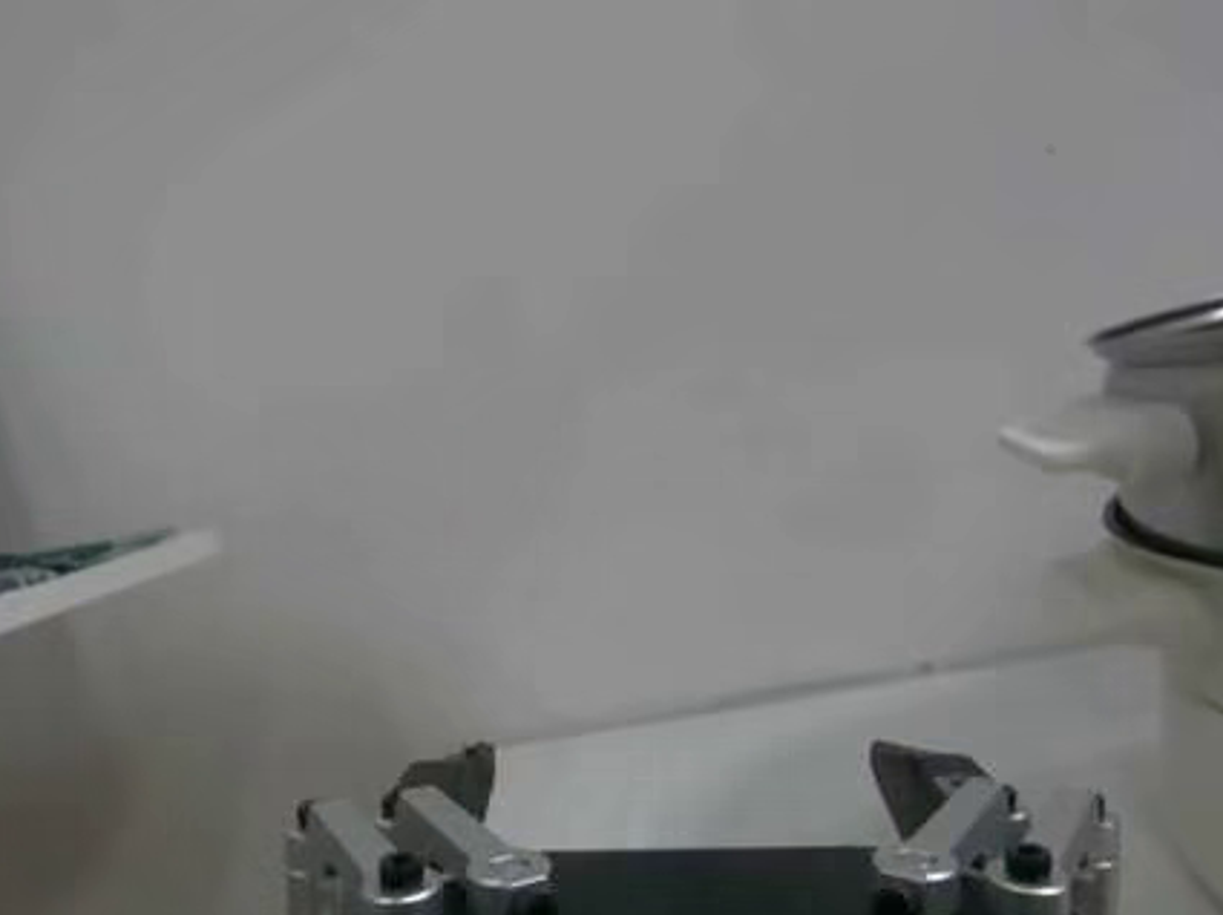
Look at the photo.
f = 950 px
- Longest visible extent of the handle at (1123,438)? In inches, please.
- About 2.7 in, I think.
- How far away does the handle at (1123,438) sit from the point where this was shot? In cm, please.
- 30.4 cm or so.
